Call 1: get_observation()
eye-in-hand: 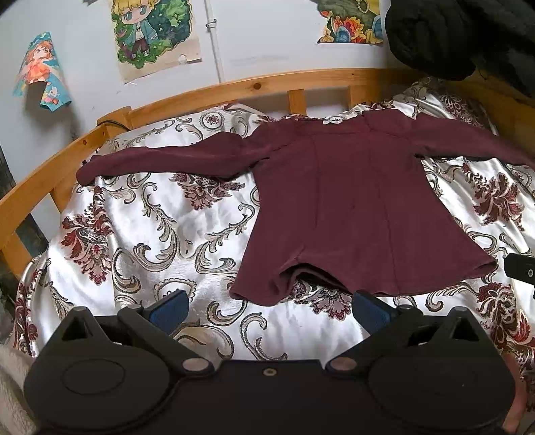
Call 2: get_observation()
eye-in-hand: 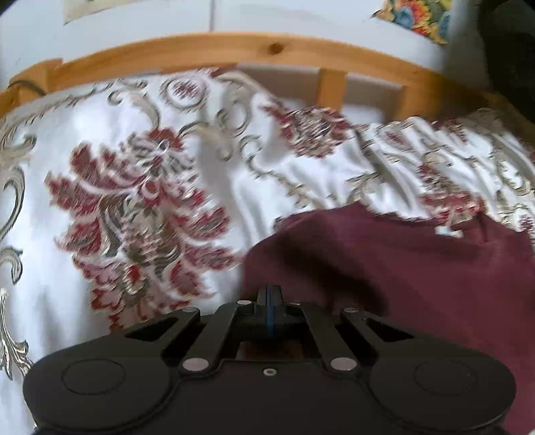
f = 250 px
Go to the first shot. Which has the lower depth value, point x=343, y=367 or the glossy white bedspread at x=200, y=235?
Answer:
Point x=343, y=367
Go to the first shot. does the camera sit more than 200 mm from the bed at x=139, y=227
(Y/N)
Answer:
Y
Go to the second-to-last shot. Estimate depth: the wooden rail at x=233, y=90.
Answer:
Around 639 mm
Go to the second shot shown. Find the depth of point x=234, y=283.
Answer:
Around 194 mm
